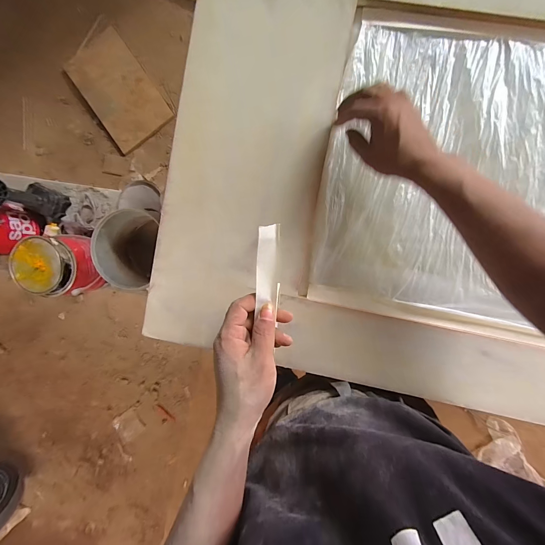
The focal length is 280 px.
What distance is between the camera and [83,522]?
1.647 metres

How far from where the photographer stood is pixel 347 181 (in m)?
0.427

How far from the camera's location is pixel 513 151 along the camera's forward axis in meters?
0.393

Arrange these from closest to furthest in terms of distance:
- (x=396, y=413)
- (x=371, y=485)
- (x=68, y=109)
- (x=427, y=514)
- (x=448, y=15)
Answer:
(x=427, y=514), (x=371, y=485), (x=396, y=413), (x=448, y=15), (x=68, y=109)

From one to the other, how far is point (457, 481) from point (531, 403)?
32.1 cm

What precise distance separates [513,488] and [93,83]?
187.6 cm

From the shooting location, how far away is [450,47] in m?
0.410

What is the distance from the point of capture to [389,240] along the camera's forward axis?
42.1 centimetres

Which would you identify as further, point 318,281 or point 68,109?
point 68,109

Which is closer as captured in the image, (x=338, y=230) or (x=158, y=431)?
(x=338, y=230)

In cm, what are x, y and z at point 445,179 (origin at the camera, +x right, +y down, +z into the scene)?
(19.2, -10.3, 31.6)

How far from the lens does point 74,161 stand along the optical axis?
1.422 metres

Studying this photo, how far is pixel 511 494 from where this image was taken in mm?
182

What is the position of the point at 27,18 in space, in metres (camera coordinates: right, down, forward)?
(-1.283, -1.329, 1.488)

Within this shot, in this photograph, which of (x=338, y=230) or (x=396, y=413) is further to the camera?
(x=338, y=230)

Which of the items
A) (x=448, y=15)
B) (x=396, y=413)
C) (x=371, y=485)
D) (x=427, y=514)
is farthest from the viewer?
(x=448, y=15)

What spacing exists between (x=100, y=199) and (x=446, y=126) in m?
0.877

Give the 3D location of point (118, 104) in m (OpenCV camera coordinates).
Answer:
(-0.733, -0.797, 1.350)

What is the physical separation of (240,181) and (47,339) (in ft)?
5.418

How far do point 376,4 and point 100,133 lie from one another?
1.441 metres

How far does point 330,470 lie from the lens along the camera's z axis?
0.911 ft

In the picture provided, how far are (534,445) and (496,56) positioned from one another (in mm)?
1613

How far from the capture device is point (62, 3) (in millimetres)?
1531
